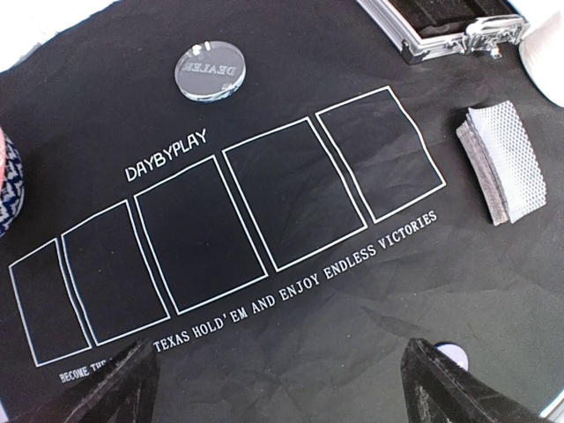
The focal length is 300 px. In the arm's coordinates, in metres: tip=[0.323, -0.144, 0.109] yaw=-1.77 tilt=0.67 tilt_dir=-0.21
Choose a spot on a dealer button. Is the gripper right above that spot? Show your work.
Dealer button: pixel (210, 70)
Going straight down, the gripper lands at: (279, 317)
Error right in the image ≈ -0.056 m
Error up in the image ≈ 0.192 m
Image right, in the arm's axes = (cos(yaw), sin(yaw)) = (cos(-1.77), sin(-1.77)) = (-0.198, -0.980)
Image up, in the arm's axes = (-sin(yaw), cos(yaw)) = (0.980, -0.198)
Move = error right × image right + error up × image up = -0.056 × (-0.198, -0.980) + 0.192 × (0.980, -0.198) = (0.199, 0.017) m
Goal = tip + move = (0.323, -0.144) + (0.199, 0.017) = (0.522, -0.127) m
Distance to move = √(0.199² + 0.017²) = 0.200 m
Lined up (within 0.02 m)? 0.200 ≥ 0.02, so no
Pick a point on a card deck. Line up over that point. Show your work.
Card deck: pixel (507, 159)
Going straight down, the gripper lands at: (279, 317)
Error right in the image ≈ 0.188 m
Error up in the image ≈ 0.111 m
Image right, in the arm's axes = (cos(yaw), sin(yaw)) = (cos(-1.77), sin(-1.77)) = (-0.198, -0.980)
Image up, in the arm's axes = (-sin(yaw), cos(yaw)) = (0.980, -0.198)
Move = error right × image right + error up × image up = 0.188 × (-0.198, -0.980) + 0.111 × (0.980, -0.198) = (0.072, -0.206) m
Goal = tip + move = (0.323, -0.144) + (0.072, -0.206) = (0.395, -0.350) m
Distance to move = √(0.072² + (-0.206)²) = 0.218 m
Lined up before moving (within 0.02 m)? 0.218 ≥ 0.02, so no
